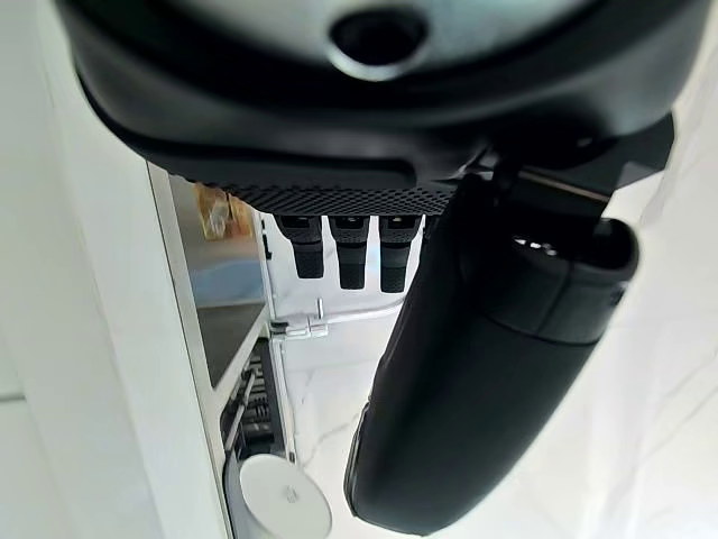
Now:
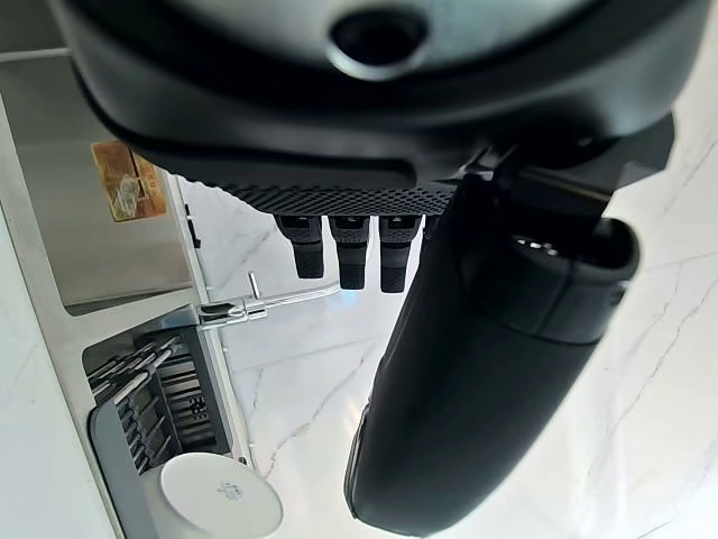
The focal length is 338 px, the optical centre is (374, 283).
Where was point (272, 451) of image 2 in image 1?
[313, 443]
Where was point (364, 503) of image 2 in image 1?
on the gripper
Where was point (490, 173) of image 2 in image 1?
on the gripper
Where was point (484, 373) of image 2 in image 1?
on the gripper
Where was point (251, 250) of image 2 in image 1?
hidden
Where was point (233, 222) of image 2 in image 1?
hidden
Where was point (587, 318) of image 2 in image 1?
on the gripper
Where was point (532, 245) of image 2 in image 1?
on the gripper
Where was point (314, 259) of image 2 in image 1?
on the gripper
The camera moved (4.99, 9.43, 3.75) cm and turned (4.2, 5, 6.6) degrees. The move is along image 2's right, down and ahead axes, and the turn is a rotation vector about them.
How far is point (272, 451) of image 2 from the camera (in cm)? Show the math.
Same point in image 1: (313, 443)
Lens distortion: small
Corrected for the turn = (313, 443) rotated by (-4.2, -5, -6.6) degrees = (301, 486)
Shift in y = 486 − 451 = 35 px
Pixels from centre = 486 − 283 = 203 px
Depth = (focal length × move down − pixels from centre × move ahead) / shift = (338 × 9.43 − 203 × 3.75) / 35 = (3187.34 − 761.25) / 35 = 2426.09 / 35 = 69.3 cm
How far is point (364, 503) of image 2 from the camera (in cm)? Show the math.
Same point in image 1: it moves with the camera, so can't triangulate
Depth ≈ 9.1 cm
